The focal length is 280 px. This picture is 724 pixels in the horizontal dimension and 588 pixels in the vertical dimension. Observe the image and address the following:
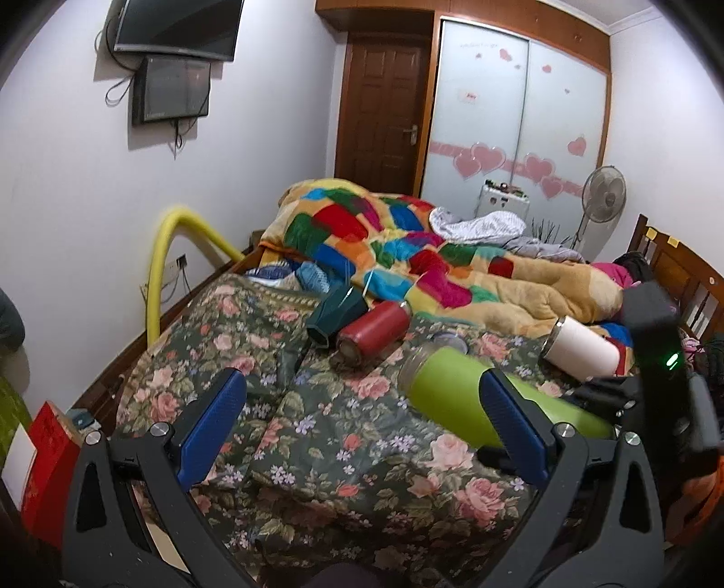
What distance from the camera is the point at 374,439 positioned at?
11.65 inches

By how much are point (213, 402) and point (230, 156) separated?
164.9 cm

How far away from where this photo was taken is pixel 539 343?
1.428 ft

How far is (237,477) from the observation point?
0.270 metres

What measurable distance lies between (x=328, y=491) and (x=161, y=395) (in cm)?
32.0

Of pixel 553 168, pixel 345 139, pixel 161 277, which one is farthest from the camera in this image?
pixel 345 139

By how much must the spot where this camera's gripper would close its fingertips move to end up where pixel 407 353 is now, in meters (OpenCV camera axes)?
(0.070, 0.059, 0.285)

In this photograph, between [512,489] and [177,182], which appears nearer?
[512,489]

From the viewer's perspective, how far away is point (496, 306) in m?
0.653

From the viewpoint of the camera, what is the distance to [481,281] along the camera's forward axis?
777 millimetres

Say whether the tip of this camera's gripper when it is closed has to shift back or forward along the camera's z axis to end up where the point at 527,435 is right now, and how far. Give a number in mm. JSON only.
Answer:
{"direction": "back", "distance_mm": 62}

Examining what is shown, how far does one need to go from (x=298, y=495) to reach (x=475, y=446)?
7.68 inches

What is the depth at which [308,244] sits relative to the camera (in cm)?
79.6

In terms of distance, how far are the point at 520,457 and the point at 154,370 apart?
55.0cm

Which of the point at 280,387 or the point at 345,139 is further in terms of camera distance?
the point at 345,139

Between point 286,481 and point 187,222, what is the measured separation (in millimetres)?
1279

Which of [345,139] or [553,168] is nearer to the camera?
[553,168]

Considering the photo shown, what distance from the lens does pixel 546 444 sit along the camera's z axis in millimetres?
60

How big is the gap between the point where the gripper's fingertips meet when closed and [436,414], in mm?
96

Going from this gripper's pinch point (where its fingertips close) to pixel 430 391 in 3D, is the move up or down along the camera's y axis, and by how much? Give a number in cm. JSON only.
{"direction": "down", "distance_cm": 3.8}

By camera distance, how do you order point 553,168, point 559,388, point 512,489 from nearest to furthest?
point 512,489, point 559,388, point 553,168

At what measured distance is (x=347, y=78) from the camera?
224.6 centimetres

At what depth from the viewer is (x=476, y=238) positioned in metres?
0.952

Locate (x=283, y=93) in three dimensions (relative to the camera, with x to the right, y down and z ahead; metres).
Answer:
(-0.578, -1.451, 1.600)

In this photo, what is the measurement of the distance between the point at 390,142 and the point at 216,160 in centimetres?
186.2

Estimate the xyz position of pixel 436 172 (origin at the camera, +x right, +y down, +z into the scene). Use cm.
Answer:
(59.6, -95.7, 203.3)

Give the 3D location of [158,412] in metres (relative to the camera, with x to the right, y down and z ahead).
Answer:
(-0.325, 0.193, 0.324)
